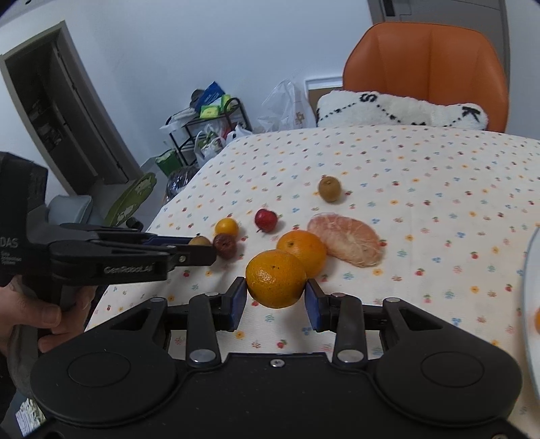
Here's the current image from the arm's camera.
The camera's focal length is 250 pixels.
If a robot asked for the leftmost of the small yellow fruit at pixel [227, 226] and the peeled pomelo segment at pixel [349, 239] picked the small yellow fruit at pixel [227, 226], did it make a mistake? no
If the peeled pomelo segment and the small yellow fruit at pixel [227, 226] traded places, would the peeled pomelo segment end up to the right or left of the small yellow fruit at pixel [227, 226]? left
